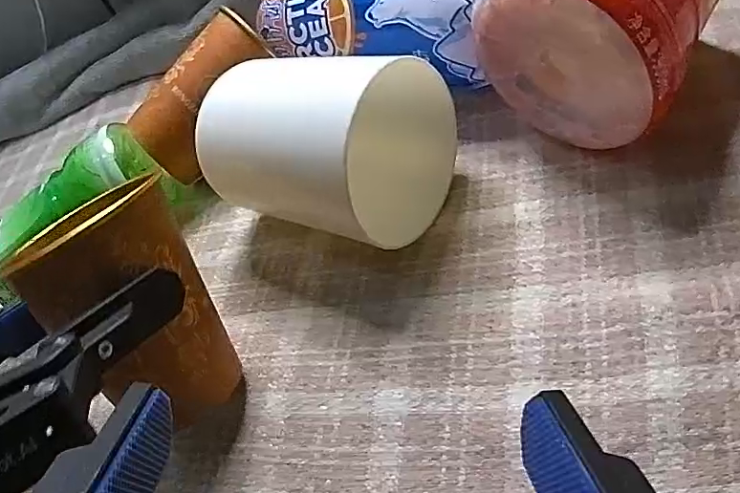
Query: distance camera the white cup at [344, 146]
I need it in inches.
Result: approx. 7.6 in
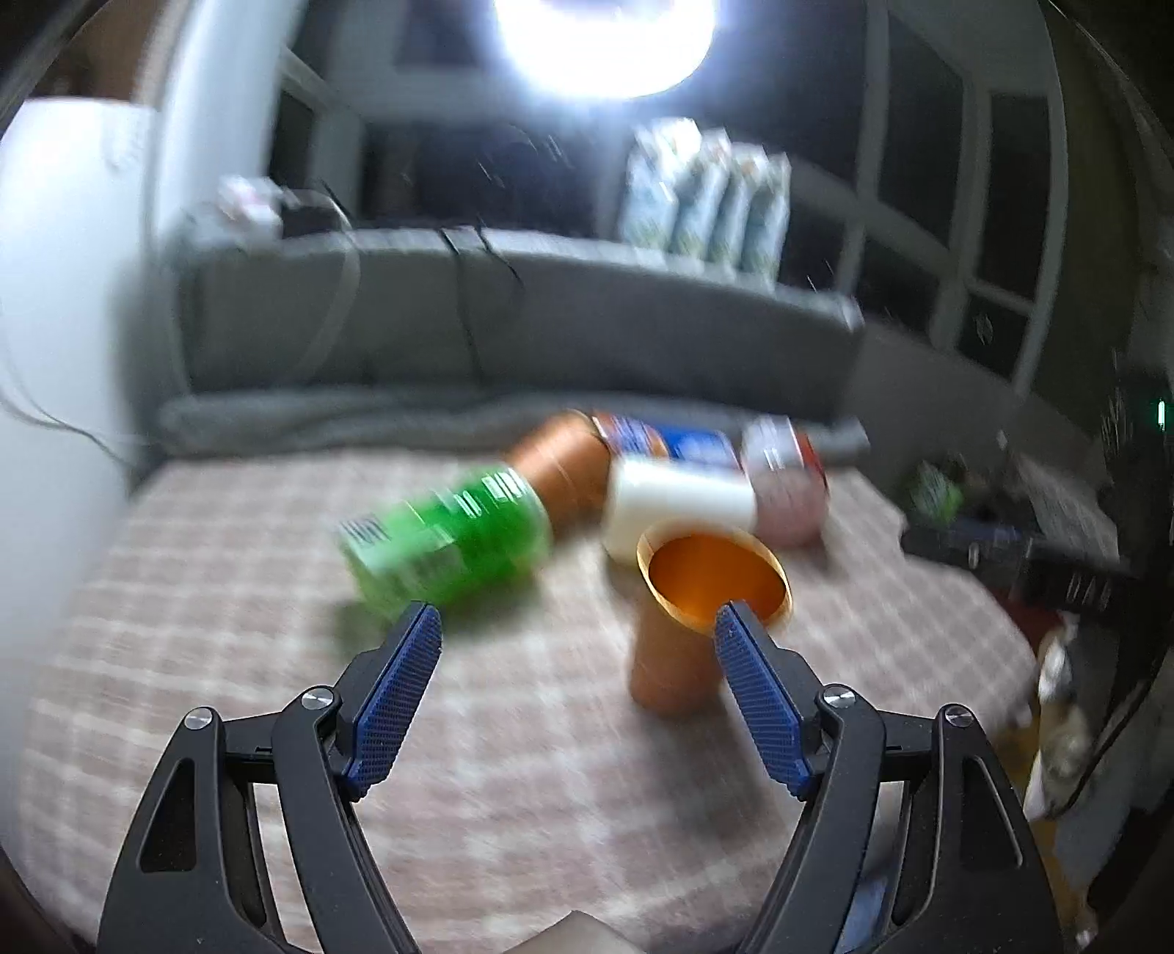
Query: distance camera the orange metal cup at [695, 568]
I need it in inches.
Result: approx. 8.8 in
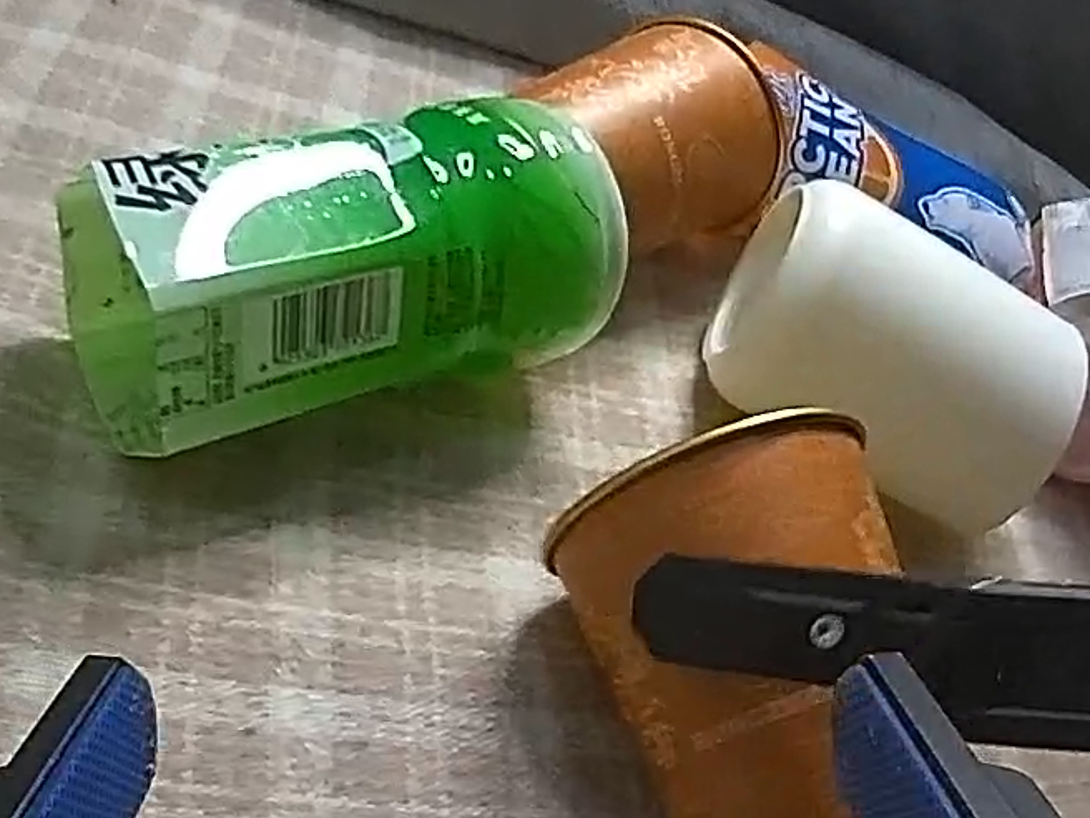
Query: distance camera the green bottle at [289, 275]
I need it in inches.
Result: approx. 7.2 in
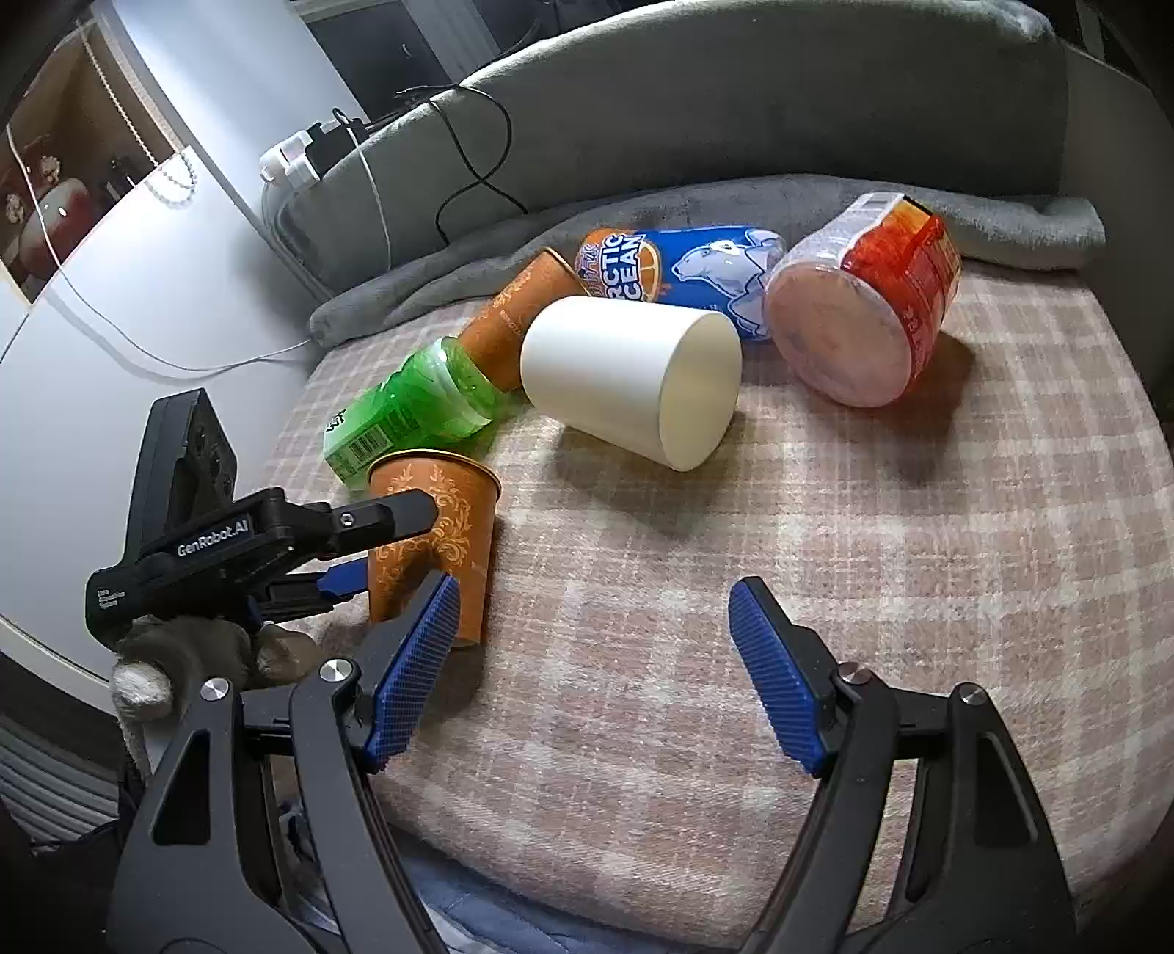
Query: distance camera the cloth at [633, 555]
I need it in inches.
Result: approx. 8.1 in
